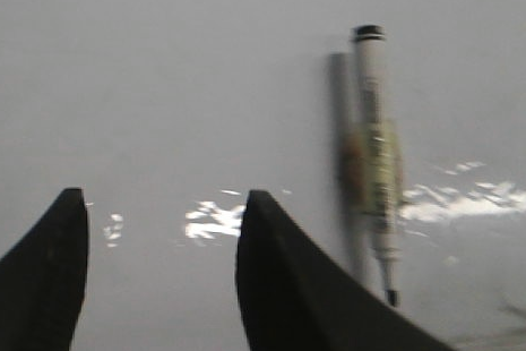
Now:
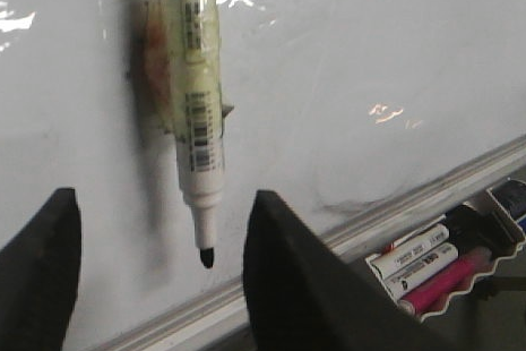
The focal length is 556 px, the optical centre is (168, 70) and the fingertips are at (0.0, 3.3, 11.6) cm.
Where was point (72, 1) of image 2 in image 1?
[303, 131]
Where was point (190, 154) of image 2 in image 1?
[375, 222]
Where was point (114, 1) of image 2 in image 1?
[329, 134]
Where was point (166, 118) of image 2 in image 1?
[363, 204]
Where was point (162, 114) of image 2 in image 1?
[362, 203]
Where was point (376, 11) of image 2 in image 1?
out of view
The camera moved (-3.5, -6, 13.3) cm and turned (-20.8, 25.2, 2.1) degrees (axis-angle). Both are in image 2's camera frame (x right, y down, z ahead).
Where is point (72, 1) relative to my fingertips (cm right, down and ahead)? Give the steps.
In image 1: (303, 131)
Lens distortion: small
With the camera's turn undone = (303, 131) rotated by (20.8, -25.2, -2.1) degrees = (50, -78)
Shift in y = -78 - 1 = -79 px
Pixels from centre = -78 - 70 = -148 px
Depth = (focal length · move down - pixels from centre · move ahead) / shift = (556 · (-6) - (-148) · 13.3) / (-79) = (-3336 - (-1968.4)) / (-79) = -1367.6 / (-79) = 17.3 cm
Right of the camera = (x - centre x) · depth / focal length = (72 - 168) · 17.3 / 556 = -3.0 cm
Down from the camera = (y - centre y) · depth / focal length = (1 - 70) · 17.3 / 556 = -2.1 cm
From the fingertips = (right, down, depth) - fingertips = (-3.0, -2.1, 17.3) - (0.0, 3.3, 11.6) = (-3.0, -5.4, 5.7) cm
Would the fingertips close on that exact spot? no
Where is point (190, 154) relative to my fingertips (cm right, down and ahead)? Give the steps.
In image 1: (375, 222)
Lens distortion: small
With the camera's turn undone = (375, 222) rotated by (20.8, -25.2, -2.1) degrees = (118, 8)
Shift in y = 8 - 154 = -146 px
Pixels from centre = 8 - 70 = -62 px
Depth = (focal length · move down - pixels from centre · move ahead) / shift = (556 · (-6) - (-62) · 13.3) / (-146) = (-3336 - (-824.6)) / (-146) = -2511.4 / (-146) = 17.2 cm
Right of the camera = (x - centre x) · depth / focal length = (190 - 168) · 17.2 / 556 = 0.7 cm
Down from the camera = (y - centre y) · depth / focal length = (154 - 70) · 17.2 / 556 = 2.6 cm
From the fingertips = (right, down, depth) - fingertips = (0.7, 2.6, 17.2) - (0.0, 3.3, 11.6) = (0.7, -0.7, 5.6) cm
Would the fingertips close on that exact spot? no
